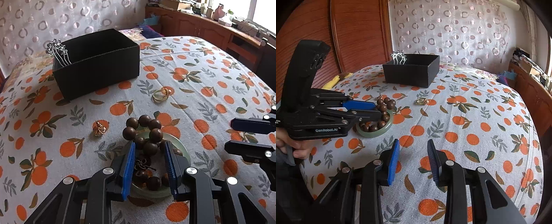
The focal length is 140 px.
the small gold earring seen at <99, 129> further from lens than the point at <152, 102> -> no
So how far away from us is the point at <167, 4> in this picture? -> Depth: 137.3cm.
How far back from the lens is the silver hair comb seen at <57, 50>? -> That's 18.8cm.
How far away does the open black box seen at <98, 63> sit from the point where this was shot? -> The open black box seen at <98, 63> sits about 16.8cm away.
